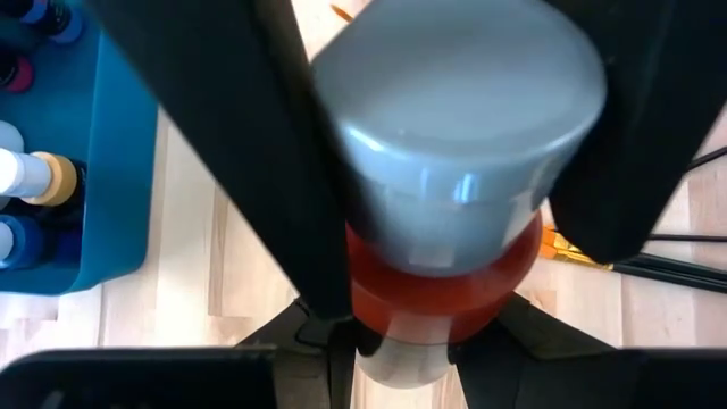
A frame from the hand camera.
Taking depth into account, what's the distance between the small red-orange bottle at (x=443, y=267) and the spot at (x=632, y=113)? (Unit: cm)
2.7
Estimate the distance between the camera and the spot at (x=625, y=289). (Unit: cm)
25.5
What's the camera's distance to the small red-orange bottle at (x=443, y=267)? (Unit: cm)
4.9
Quick one: depth of the spot at (x=367, y=305)? (Unit: cm)
6.1
Which of these is closer to the viewer: the spot at (x=185, y=91) or the spot at (x=143, y=208)?
spot at (x=185, y=91)
need distance the spot at (x=373, y=331) to the spot at (x=143, y=208)
(Unit: cm)
28.6
